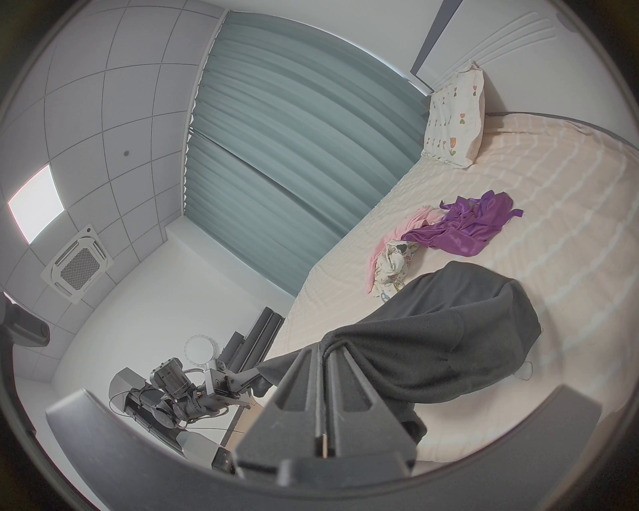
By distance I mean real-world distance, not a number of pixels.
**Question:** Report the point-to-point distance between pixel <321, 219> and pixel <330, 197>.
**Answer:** About 0.30m

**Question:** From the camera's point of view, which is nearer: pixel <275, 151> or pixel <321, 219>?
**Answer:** Pixel <275, 151>

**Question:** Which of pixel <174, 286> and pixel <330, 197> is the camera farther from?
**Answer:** Pixel <174, 286>

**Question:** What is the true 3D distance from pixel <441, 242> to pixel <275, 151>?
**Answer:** About 1.82m

